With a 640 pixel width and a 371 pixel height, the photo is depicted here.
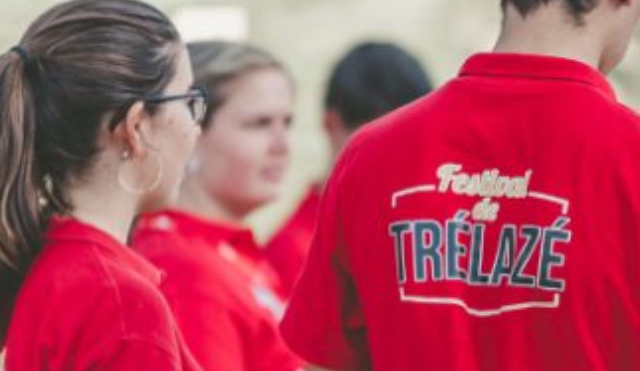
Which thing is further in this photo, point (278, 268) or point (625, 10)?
point (278, 268)

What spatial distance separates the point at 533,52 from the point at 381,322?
21.0 inches

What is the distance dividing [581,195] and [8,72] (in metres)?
1.21

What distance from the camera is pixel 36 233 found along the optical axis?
6254 mm

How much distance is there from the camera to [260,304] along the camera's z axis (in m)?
8.23

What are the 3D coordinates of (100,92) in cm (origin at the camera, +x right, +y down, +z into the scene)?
(-39, -16, 633)

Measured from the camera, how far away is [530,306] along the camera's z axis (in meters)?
5.66

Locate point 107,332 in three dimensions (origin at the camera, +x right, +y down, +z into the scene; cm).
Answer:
(-35, 24, 587)

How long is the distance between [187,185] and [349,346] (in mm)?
2939

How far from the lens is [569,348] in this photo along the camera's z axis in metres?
5.59

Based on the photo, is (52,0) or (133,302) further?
(52,0)

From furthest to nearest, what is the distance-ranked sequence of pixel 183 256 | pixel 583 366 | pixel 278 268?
pixel 278 268 → pixel 183 256 → pixel 583 366

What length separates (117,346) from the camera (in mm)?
5839

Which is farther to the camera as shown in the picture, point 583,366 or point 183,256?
point 183,256

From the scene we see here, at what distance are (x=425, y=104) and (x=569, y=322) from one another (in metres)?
0.57

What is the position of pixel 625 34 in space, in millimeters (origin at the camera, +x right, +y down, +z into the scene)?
(502, -248, 5944)

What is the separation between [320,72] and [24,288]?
6.40 meters

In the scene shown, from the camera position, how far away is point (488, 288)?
5742 millimetres

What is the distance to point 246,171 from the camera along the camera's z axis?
927 centimetres

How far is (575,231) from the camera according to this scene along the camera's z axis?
18.3 feet

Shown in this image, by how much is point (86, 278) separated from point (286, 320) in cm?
47

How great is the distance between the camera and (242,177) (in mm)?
9242

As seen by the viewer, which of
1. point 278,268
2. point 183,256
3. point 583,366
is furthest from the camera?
point 278,268
